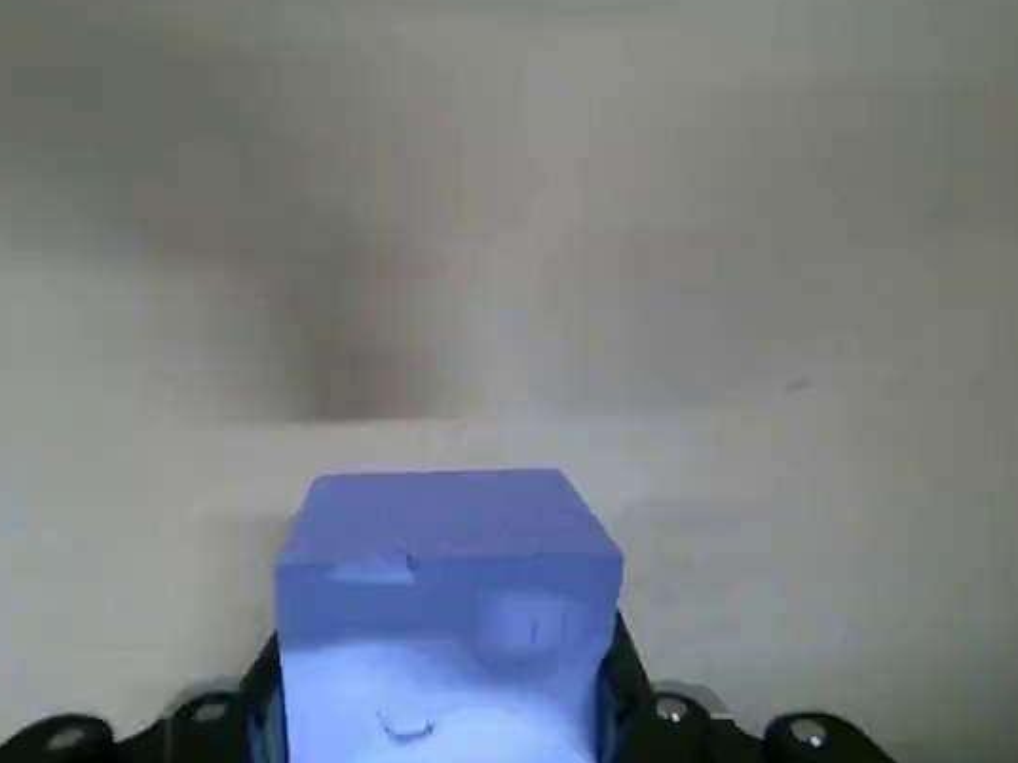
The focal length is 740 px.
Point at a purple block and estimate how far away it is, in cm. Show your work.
Position in the image: (449, 596)
Edge pixels: (282, 648), (606, 648)
Apparent span = 606 - 282 = 324 px
Actual span: about 5.5 cm
Depth = focal length * actual span / apparent span = 740 * 5.5 / 324 = 12.6 cm
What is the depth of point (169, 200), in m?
0.245
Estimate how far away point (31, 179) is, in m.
0.237
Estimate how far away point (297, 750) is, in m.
0.122
